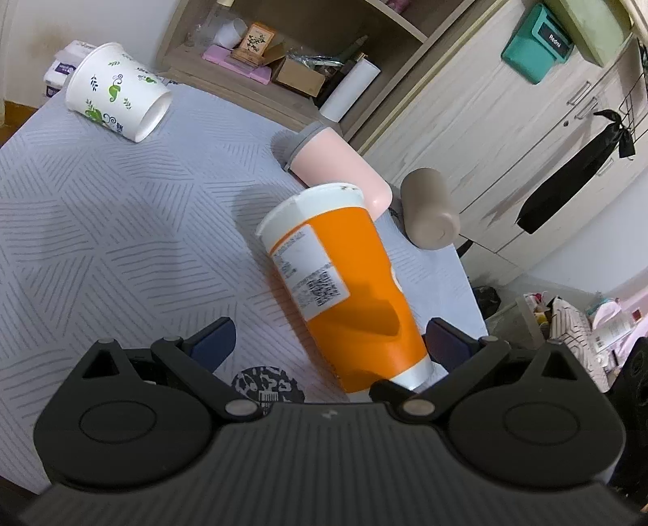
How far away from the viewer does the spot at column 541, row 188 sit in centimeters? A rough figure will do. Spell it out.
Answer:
sixty-nine centimetres
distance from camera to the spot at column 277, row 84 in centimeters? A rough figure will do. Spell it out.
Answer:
sixty-five centimetres
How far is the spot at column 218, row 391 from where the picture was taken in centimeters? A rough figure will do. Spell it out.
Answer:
seven centimetres
